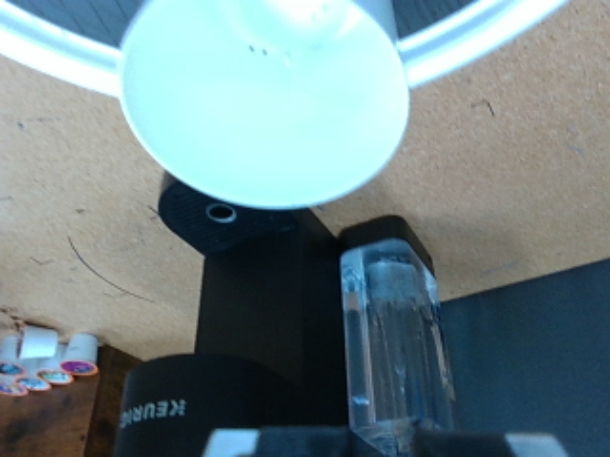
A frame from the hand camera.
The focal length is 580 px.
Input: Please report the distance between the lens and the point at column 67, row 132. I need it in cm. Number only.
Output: 50.9
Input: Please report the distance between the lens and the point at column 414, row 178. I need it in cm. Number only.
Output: 56.3
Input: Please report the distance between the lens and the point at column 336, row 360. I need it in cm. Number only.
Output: 54.6
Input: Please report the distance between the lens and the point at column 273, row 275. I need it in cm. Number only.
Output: 55.2
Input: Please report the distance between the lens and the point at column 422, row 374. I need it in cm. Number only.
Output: 53.2
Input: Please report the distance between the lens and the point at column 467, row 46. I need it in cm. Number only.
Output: 21.5
